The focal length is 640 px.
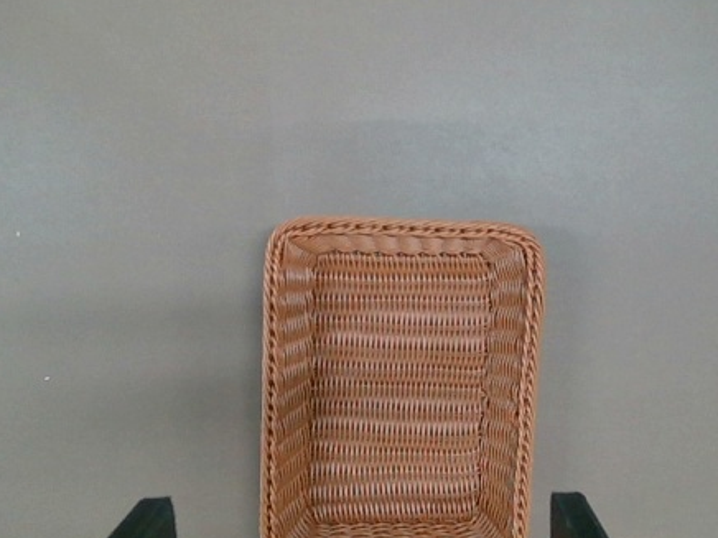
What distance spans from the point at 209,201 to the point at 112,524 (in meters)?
0.342

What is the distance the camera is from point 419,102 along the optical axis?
595 millimetres

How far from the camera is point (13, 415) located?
2.149ft

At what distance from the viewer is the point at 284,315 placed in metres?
0.584

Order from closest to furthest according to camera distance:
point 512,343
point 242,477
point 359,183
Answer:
point 512,343, point 359,183, point 242,477

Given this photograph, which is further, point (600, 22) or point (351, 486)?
point (351, 486)

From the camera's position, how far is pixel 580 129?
1.925 feet

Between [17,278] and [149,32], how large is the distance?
270mm

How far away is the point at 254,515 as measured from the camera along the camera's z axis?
25.58 inches

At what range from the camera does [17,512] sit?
0.665 meters

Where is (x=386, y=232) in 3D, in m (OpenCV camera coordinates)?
(0.025, -0.033, 0.574)

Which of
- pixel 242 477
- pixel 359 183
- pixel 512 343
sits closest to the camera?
pixel 512 343

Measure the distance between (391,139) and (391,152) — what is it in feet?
0.040

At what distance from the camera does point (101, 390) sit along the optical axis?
64.7cm

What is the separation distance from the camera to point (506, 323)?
0.579 metres

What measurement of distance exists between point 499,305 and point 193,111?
0.341 m

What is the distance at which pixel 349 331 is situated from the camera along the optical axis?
0.620 meters

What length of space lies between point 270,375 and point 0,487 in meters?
0.321

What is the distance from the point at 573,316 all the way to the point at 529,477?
158 mm

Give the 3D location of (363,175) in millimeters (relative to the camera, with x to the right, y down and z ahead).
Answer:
(5, -89, 606)

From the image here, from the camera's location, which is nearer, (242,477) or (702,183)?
(702,183)

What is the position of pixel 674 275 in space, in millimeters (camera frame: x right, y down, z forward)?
(305, 6, 595)
